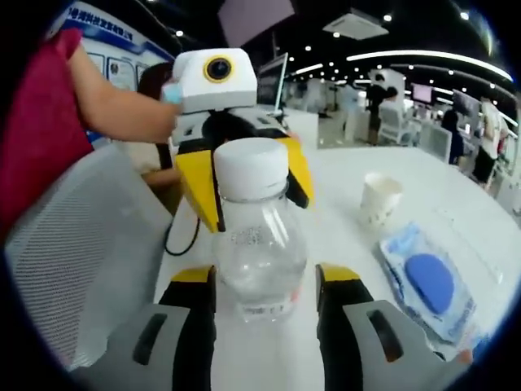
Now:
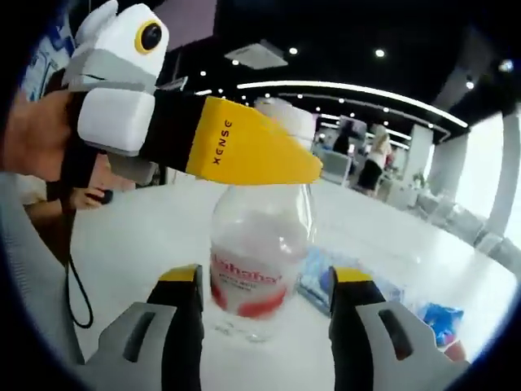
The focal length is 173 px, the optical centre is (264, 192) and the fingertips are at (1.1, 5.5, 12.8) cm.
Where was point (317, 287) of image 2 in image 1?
[398, 268]
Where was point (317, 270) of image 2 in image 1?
[406, 250]
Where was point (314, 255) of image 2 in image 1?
[407, 233]
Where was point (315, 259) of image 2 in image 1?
[407, 238]
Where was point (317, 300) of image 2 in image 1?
[394, 281]
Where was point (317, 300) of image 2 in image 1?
[395, 282]
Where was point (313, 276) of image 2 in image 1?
[398, 255]
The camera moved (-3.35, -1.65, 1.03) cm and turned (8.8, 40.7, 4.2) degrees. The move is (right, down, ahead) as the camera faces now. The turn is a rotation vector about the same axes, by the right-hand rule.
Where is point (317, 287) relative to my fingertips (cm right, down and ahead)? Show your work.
Match in image 1: (398, 268)
Lens distortion: too large to triangulate
Depth ≈ 22.4 cm
Right of the camera ≈ 8.0 cm
Down from the camera ≈ 14.5 cm
From the fingertips = (right, down, depth) - fingertips = (8.0, 14.5, 22.4) - (1.1, 5.5, 12.8) = (6.9, 9.0, 9.6) cm
If I closed now, would that point be between the fingertips? no
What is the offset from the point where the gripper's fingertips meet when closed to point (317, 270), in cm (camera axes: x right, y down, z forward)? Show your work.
Match in image 1: (406, 250)
Lens distortion: too large to triangulate
Depth ≈ 26.0 cm
Right of the camera ≈ 9.1 cm
Down from the camera ≈ 13.2 cm
From the fingertips = (right, down, depth) - fingertips = (9.1, 13.2, 26.0) - (1.1, 5.5, 12.8) = (8.0, 7.7, 13.2) cm
If I closed now, would that point be between the fingertips? no
